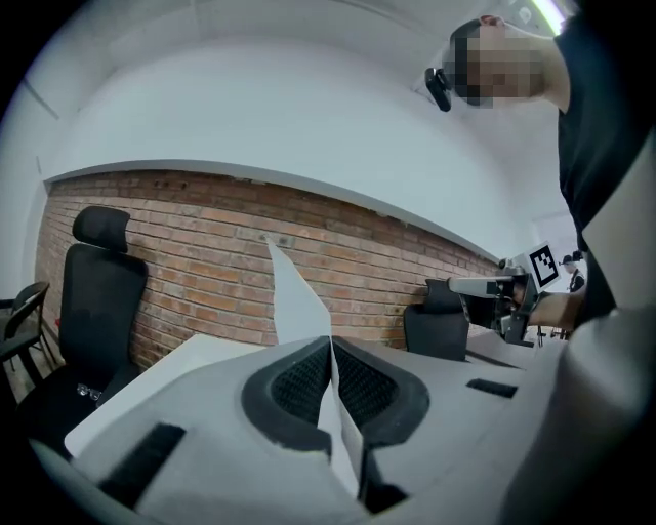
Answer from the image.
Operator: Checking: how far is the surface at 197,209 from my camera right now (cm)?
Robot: 54.2 centimetres
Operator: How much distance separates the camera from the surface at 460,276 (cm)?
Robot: 90.8 centimetres
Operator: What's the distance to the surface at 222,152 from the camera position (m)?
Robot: 0.452 metres
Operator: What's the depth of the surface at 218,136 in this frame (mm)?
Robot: 449 millimetres
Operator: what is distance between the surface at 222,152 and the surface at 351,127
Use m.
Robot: 0.581 metres
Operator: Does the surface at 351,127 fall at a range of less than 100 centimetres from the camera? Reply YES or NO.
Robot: YES
